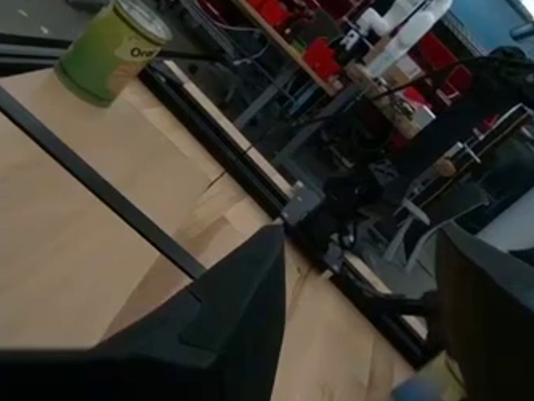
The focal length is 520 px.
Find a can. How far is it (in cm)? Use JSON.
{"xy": [127, 34], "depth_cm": 49.6}
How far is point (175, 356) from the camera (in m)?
0.056
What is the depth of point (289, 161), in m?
3.234
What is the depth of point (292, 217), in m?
0.809
